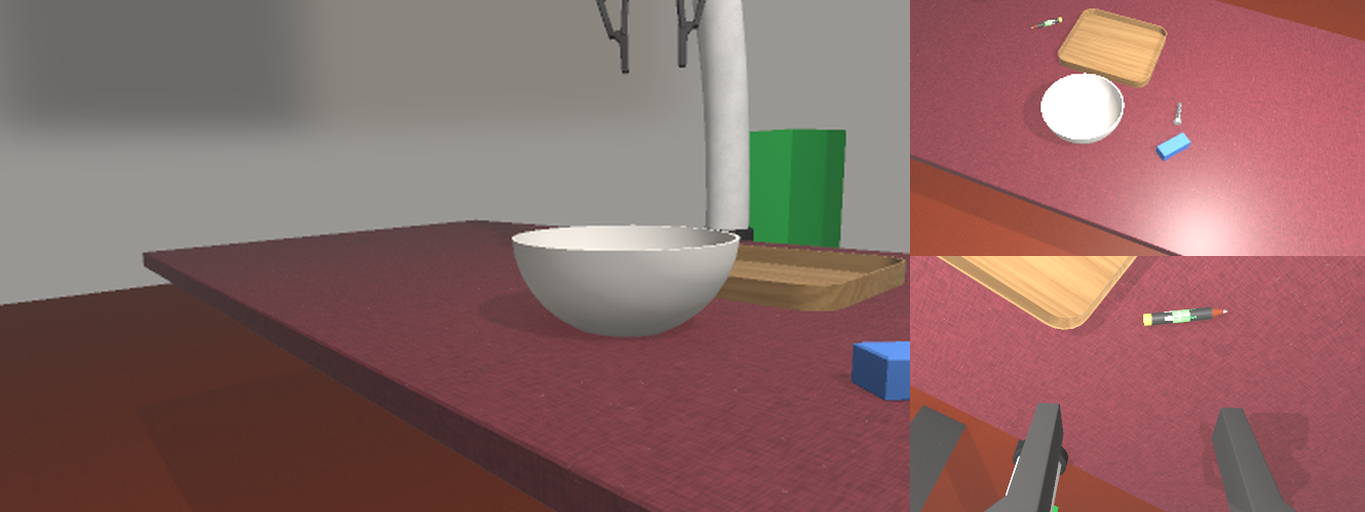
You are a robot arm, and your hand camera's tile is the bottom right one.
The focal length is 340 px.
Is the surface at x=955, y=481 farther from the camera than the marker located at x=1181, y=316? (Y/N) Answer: Y
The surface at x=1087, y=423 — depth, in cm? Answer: 52.0 centimetres from the camera.
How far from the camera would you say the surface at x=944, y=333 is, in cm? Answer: Estimated at 41.5 centimetres.
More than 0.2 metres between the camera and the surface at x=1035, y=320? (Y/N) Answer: Y
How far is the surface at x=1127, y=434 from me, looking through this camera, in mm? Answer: 537 millimetres from the camera.
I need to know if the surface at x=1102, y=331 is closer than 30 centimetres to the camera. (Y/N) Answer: N
